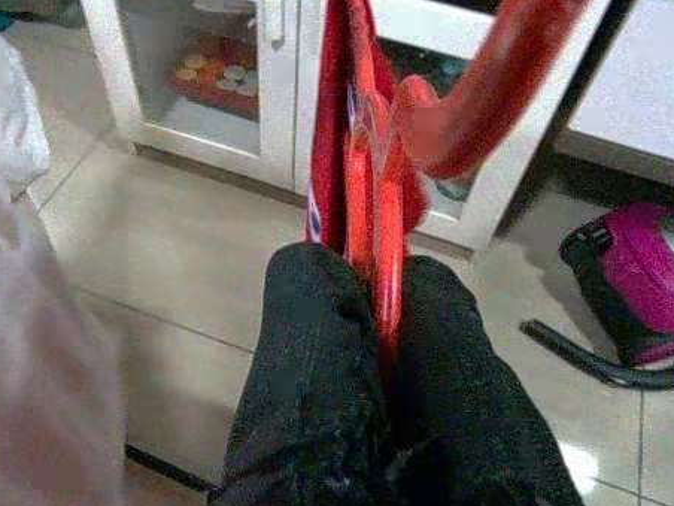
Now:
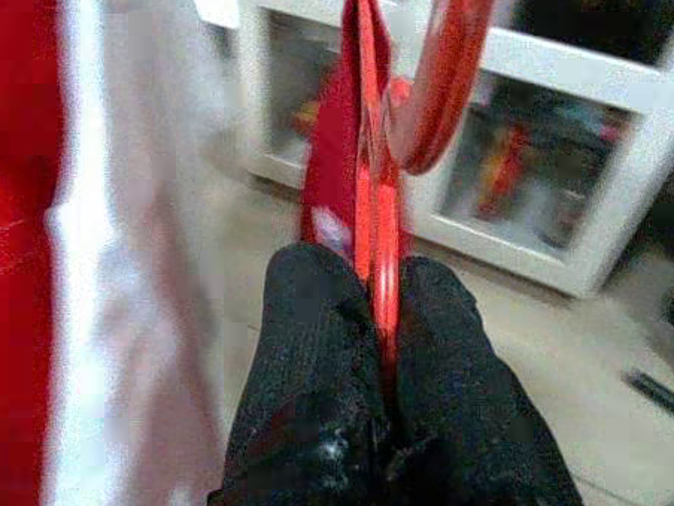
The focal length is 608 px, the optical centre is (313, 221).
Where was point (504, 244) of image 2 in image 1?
hidden
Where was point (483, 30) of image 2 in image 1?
moved
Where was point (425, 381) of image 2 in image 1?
on the gripper
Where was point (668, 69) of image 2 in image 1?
hidden
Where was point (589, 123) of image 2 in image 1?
hidden
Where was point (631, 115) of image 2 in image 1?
hidden
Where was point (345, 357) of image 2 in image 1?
on the gripper
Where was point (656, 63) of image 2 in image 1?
hidden
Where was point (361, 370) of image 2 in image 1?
on the gripper
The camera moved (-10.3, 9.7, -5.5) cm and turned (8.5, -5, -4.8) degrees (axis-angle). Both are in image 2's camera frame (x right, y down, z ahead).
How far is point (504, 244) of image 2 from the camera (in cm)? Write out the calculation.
Match in image 1: hidden, so can't triangulate
Estimated depth ≈ 106.2 cm
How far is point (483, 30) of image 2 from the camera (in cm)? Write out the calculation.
Match in image 1: it moved, so can't triangulate
Estimated depth ≈ 5.7 cm
